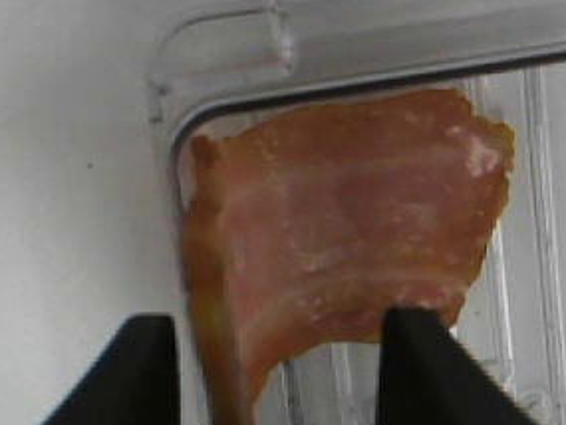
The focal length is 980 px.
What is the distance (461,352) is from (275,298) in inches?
3.27

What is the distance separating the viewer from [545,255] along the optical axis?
20.4 cm

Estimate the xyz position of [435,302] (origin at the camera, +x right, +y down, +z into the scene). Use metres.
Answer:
(0.030, 0.018, 0.196)

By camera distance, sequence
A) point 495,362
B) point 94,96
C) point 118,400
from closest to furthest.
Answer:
point 118,400
point 94,96
point 495,362

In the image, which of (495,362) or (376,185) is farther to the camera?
(495,362)

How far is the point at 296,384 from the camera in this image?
205 millimetres

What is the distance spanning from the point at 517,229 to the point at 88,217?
8.6 cm

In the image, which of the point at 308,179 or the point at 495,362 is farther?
the point at 495,362

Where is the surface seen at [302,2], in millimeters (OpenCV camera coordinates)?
(4, -39, 182)

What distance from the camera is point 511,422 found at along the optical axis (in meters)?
0.093

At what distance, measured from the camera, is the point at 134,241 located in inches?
7.51

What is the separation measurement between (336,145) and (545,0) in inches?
1.96

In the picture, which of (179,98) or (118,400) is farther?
(179,98)

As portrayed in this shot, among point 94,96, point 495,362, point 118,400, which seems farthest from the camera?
point 495,362

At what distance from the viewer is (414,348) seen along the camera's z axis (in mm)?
107

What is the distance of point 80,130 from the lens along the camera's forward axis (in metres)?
0.183

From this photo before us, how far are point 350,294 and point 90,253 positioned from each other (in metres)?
0.051

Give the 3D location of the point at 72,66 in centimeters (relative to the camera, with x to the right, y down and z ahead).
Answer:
(-3.9, -2.7, 17.9)

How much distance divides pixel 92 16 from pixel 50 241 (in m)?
0.044

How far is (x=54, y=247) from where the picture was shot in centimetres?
18.9

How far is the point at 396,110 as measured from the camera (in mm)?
187

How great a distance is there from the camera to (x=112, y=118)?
0.183m

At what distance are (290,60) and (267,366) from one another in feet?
0.193
